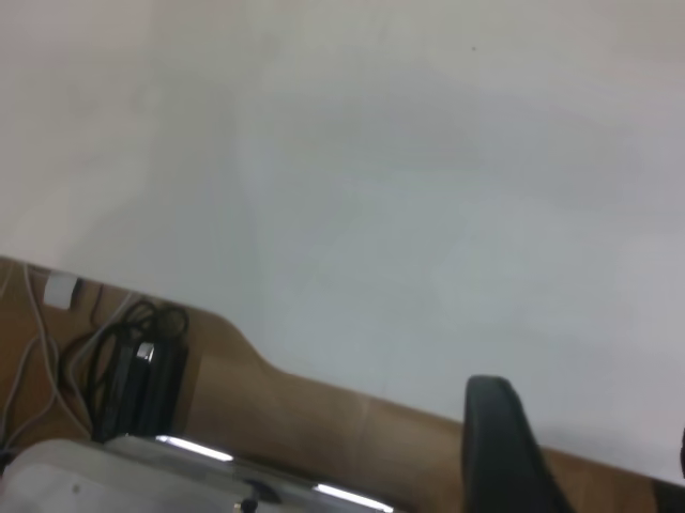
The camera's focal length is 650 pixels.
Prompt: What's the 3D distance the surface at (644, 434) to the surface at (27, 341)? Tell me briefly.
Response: distance from the surface at (644, 434) to the surface at (27, 341) is roughly 163.3cm

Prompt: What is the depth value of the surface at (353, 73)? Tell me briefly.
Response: The camera sees the surface at (353, 73) at a depth of 45.4cm.

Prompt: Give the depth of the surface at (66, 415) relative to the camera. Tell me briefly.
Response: In camera coordinates, the surface at (66, 415) has a depth of 162.1cm.

